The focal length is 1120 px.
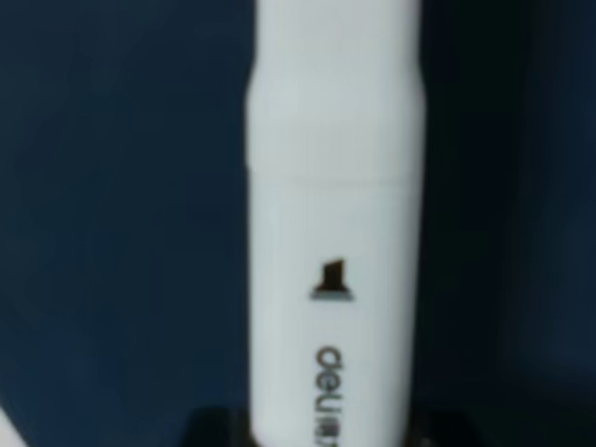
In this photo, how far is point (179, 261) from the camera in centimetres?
14.1

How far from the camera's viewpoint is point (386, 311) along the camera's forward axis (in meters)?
0.098

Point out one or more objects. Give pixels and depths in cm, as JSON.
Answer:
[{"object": "pen", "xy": [340, 185], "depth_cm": 9.3}]

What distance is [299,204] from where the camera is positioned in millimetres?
94

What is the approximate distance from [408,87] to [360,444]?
3.3 centimetres

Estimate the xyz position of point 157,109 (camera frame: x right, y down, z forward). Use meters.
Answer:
(-0.017, -0.014, 0.135)

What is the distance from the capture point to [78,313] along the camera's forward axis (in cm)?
14.5

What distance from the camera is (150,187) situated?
0.138 metres

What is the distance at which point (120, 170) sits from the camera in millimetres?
138

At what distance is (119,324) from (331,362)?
0.053m

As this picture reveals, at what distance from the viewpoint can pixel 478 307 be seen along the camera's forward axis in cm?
13.9

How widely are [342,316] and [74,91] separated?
0.054m

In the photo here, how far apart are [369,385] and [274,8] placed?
0.034 meters

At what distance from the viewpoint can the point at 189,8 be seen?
130mm

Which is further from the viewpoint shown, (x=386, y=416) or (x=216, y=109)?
(x=216, y=109)

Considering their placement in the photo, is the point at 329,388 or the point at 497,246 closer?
the point at 329,388

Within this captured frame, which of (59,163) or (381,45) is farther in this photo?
(59,163)

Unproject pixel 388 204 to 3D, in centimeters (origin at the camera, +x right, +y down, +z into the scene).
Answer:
(0.8, -0.2, 9.4)
